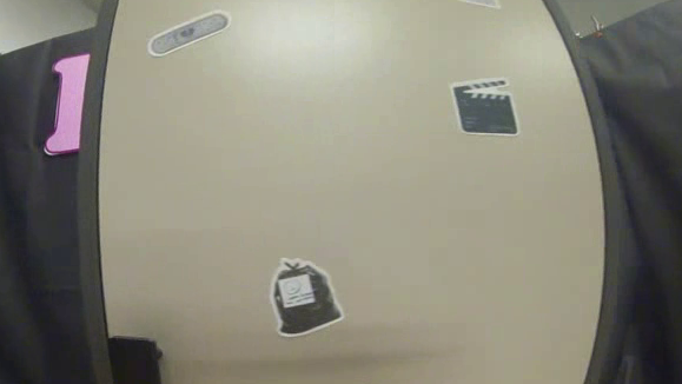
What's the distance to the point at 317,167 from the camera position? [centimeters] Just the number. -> 20.6
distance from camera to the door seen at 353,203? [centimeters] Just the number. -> 20.5
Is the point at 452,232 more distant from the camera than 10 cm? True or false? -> true
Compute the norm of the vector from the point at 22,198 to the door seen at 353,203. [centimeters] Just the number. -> 103.2
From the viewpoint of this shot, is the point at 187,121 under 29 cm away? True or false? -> true
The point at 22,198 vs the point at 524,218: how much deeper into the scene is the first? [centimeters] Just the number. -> 54.5
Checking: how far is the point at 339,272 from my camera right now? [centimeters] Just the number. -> 19.8
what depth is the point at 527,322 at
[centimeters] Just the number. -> 20.7
